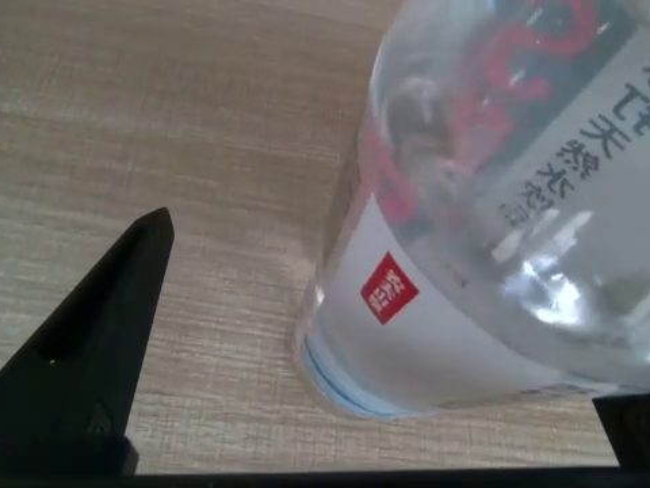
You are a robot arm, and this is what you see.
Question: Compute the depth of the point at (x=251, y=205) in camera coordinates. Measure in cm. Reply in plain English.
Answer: The estimated depth of the point at (x=251, y=205) from the camera is 21.1 centimeters.

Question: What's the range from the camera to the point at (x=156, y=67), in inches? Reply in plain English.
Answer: The depth of the point at (x=156, y=67) is 9.0 inches.

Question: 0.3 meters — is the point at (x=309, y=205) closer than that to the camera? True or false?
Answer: True

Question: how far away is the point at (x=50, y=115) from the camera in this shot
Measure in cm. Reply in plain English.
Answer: In this image, the depth of the point at (x=50, y=115) is roughly 20.4 centimeters.

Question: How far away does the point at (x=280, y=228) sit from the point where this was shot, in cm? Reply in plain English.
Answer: The depth of the point at (x=280, y=228) is 21.0 centimeters.

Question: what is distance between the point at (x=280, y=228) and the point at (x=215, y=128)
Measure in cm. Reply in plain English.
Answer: A straight line from the point at (x=280, y=228) to the point at (x=215, y=128) would be 6.3 centimeters long.

